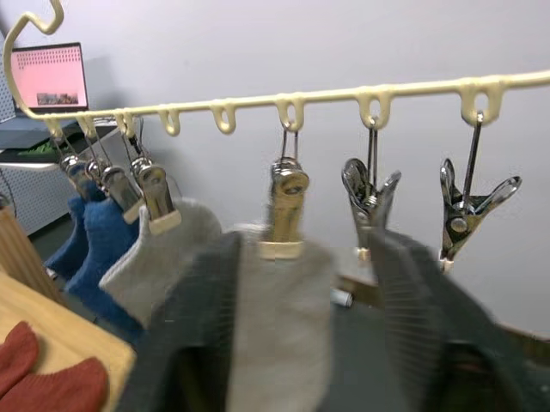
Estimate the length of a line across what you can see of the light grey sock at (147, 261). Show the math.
Actual size ≈ 9.0 cm
Edge pixels: (116, 301), (195, 202)
Size in the image = √((195 − 116)² + (301 − 202)²) = 127 px
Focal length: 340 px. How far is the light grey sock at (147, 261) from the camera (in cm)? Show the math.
Distance = focal length × actual size ÷ size in the image = 340 × 9.0 ÷ 127 = 24.1 cm
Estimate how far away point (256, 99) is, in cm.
16.3
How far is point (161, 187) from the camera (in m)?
0.219
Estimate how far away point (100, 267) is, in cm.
25.1
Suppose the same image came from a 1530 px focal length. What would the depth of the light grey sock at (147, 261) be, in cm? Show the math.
Distance = focal length × actual size ÷ size in the image = 1530 × 9.0 ÷ 127 = 108.4 cm
